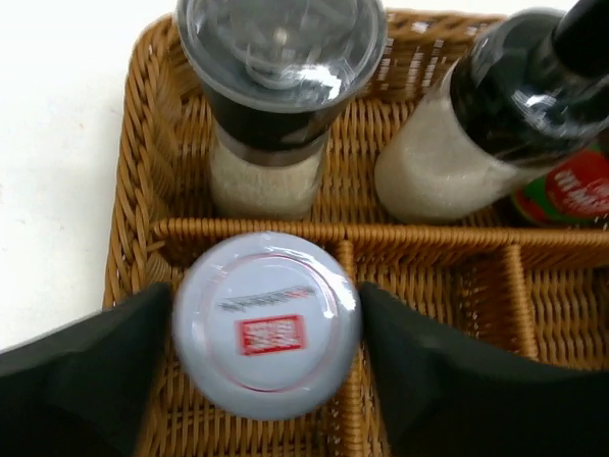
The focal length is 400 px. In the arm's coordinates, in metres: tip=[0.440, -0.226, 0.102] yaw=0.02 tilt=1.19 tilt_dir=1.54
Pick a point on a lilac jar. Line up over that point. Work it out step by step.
Lilac jar: pixel (264, 338)
Going straight down, the gripper lands at: (262, 291)
Gap right in the image: about 0.000 m
Gap up in the image: about -0.019 m
Image right, in the arm's axes = (cos(yaw), sin(yaw)) = (cos(0.02), sin(0.02)) = (1.000, 0.020)
Image up, in the arm's axes = (-sin(yaw), cos(yaw)) = (-0.020, 1.000)
Move = gap right * image right + gap up * image up = 0.000 * (1.000, 0.020) + (-0.019) * (-0.020, 1.000) = (0.000, -0.019) m
Goal = tip + move = (0.440, -0.226) + (0.000, -0.019) = (0.440, -0.245) m
Length of the move = sqrt(0.000^2 + (-0.019)^2) = 0.019 m
Lined up already (within 0.02 m)? 0.019 < 0.02, so yes
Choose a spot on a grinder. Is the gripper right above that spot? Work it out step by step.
Grinder: pixel (272, 109)
Going straight down, the gripper lands at: (262, 291)
Gap right in the image: about -0.001 m
Gap up in the image: about 0.042 m
Image right, in the arm's axes = (cos(yaw), sin(yaw)) = (cos(0.02), sin(0.02)) = (1.000, 0.020)
Image up, in the arm's axes = (-sin(yaw), cos(yaw)) = (-0.020, 1.000)
Move = gap right * image right + gap up * image up = -0.001 * (1.000, 0.020) + 0.042 * (-0.020, 1.000) = (-0.002, 0.042) m
Goal = tip + move = (0.440, -0.226) + (-0.002, 0.042) = (0.438, -0.184) m
Length of the move = sqrt((-0.002)^2 + 0.042^2) = 0.042 m
Lined up (within 0.02 m)? 0.042 >= 0.02, so no
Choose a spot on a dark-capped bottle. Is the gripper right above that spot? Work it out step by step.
Dark-capped bottle: pixel (476, 139)
Going straight down, the gripper lands at: (262, 291)
Gap right in the image: about 0.085 m
Gap up in the image: about 0.059 m
Image right, in the arm's axes = (cos(yaw), sin(yaw)) = (cos(0.02), sin(0.02)) = (1.000, 0.020)
Image up, in the arm's axes = (-sin(yaw), cos(yaw)) = (-0.020, 1.000)
Move = gap right * image right + gap up * image up = 0.085 * (1.000, 0.020) + 0.059 * (-0.020, 1.000) = (0.084, 0.061) m
Goal = tip + move = (0.440, -0.226) + (0.084, 0.061) = (0.524, -0.165) m
Length of the move = sqrt(0.084^2 + 0.061^2) = 0.104 m
Lined up (within 0.02 m)? 0.104 >= 0.02, so no
